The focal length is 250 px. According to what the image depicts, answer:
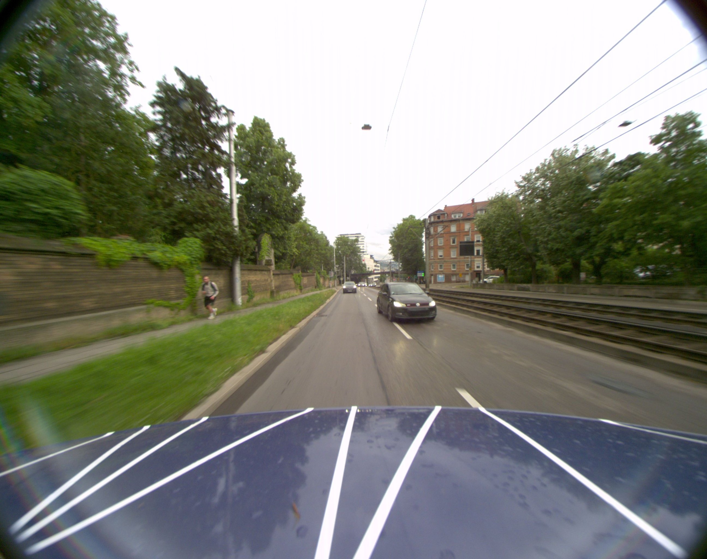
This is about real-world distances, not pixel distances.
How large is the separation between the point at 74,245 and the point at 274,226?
1445cm

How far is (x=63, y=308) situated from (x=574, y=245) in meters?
30.1

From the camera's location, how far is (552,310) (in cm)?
1024

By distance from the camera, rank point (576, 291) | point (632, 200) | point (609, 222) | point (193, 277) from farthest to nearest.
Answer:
point (576, 291) → point (609, 222) → point (632, 200) → point (193, 277)

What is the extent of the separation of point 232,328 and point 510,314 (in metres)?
10.6

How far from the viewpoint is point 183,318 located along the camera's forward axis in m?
9.58

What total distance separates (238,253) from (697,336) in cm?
1509

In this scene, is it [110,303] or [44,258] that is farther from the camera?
[110,303]

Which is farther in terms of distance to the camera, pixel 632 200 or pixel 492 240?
pixel 492 240

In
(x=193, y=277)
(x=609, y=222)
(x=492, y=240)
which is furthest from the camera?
(x=492, y=240)

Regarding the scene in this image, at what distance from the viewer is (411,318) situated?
997 cm

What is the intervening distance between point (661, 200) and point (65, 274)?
94.5 feet

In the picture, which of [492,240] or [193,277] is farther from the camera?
[492,240]

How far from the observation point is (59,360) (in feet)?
17.1

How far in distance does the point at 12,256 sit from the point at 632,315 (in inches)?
654

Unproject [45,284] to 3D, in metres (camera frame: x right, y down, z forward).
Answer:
(-6.98, 0.05, 5.61)

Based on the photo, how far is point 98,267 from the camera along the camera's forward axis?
6583mm

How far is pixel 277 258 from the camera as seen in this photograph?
2351 cm

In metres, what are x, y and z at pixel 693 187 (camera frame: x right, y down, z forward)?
(19.97, -5.57, 14.64)

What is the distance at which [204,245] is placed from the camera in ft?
35.6

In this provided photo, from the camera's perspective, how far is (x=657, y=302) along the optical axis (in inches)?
563

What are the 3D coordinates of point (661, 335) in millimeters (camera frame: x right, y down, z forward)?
(7110, 1223, 5762)

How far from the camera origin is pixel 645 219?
52.8 feet
